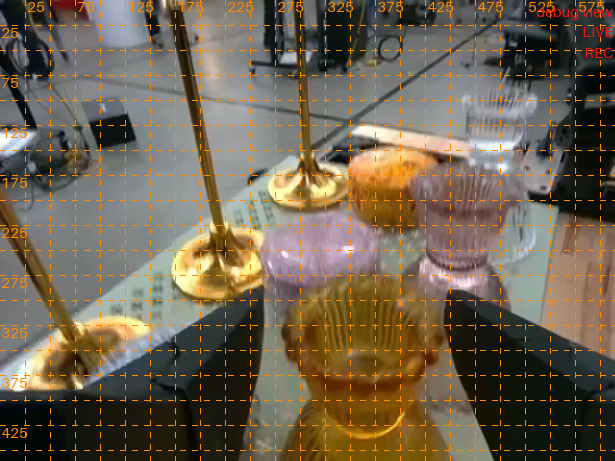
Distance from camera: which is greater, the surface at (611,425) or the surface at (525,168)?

Of the surface at (611,425) and the surface at (525,168), the camera is farther from the surface at (525,168).

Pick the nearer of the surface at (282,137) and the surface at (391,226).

Of the two, the surface at (282,137) and the surface at (391,226), the one nearest the camera is the surface at (391,226).

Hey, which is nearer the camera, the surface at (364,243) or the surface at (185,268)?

Comparing the surface at (364,243) with the surface at (185,268), the nearer to the camera is the surface at (364,243).

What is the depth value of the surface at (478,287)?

The surface at (478,287) appears at a camera distance of 16.0 cm.

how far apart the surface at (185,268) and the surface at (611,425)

The 3D distance between the surface at (185,268) and the surface at (611,425) comes to 22.6 cm.

